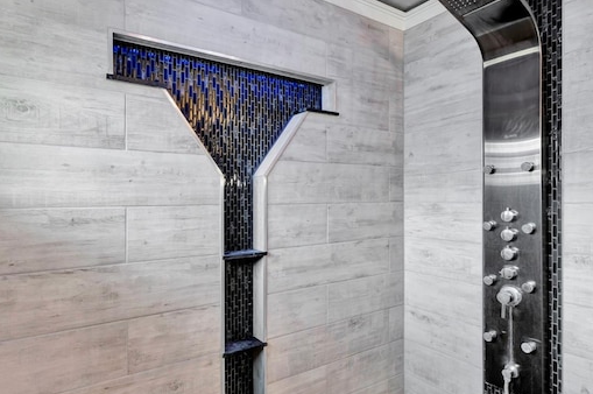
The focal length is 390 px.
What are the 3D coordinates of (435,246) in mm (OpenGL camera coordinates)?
(708, -256, -2028)

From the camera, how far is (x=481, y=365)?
181 cm

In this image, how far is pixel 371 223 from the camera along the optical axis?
2.04 m

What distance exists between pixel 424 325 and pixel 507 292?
55 cm

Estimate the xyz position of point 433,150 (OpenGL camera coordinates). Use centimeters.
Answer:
(70, 23, -203)

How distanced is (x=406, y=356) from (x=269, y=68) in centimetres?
168

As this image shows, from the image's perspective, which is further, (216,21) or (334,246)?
(334,246)

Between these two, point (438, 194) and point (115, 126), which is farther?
point (438, 194)

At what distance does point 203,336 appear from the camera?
148 cm

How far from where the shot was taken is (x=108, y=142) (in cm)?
129

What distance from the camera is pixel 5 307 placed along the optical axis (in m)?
1.11

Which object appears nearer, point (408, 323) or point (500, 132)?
point (500, 132)

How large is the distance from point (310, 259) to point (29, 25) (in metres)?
1.36

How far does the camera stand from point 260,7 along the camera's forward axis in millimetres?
1655

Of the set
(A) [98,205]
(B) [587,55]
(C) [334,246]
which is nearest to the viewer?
(A) [98,205]

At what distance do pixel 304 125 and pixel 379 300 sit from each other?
1001 millimetres

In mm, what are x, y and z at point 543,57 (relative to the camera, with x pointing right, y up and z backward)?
(983, 554, -1618)

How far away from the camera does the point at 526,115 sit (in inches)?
64.2

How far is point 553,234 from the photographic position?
159 cm

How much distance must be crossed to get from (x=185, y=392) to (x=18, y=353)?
59 cm

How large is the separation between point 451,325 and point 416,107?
3.72 ft

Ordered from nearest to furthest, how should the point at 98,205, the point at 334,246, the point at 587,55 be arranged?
the point at 98,205 < the point at 587,55 < the point at 334,246

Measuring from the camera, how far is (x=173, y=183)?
1.41 meters
